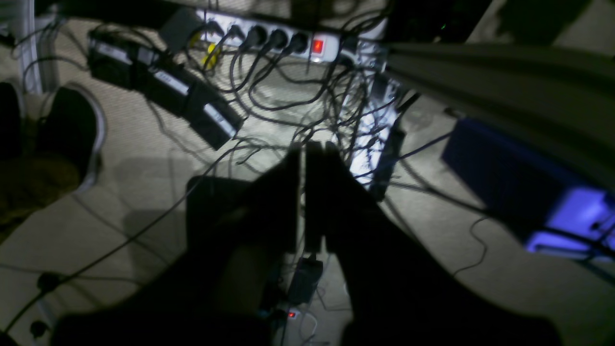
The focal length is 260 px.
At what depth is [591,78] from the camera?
0.145 meters

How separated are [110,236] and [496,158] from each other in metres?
1.082

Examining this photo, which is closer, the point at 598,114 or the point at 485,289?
the point at 598,114

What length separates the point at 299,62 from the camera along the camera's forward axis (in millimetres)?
616

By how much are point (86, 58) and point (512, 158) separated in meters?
0.873

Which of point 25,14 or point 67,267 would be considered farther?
point 67,267

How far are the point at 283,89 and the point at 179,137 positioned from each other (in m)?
0.316

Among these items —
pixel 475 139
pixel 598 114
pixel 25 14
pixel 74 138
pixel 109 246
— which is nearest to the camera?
pixel 598 114

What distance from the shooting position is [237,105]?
2.184ft

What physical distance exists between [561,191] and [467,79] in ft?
0.546

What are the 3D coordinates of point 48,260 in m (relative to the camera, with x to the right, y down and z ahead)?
(-0.966, 0.312, 0.936)

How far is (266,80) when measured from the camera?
2.084ft

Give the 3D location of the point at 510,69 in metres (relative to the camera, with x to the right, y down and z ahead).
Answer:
(0.157, -0.084, 0.204)

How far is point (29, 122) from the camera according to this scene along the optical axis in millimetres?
716

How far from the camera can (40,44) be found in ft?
2.030

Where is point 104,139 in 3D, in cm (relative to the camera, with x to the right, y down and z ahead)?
(-58.3, -10.0, 72.4)

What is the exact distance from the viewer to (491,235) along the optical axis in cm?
85.0

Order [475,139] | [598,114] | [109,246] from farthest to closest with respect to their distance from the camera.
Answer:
[109,246]
[475,139]
[598,114]

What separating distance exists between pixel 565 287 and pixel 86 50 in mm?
1645

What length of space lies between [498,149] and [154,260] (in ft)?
3.409

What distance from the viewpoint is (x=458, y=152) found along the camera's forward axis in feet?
0.743

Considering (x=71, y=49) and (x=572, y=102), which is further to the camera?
(x=71, y=49)

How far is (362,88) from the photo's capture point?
614mm
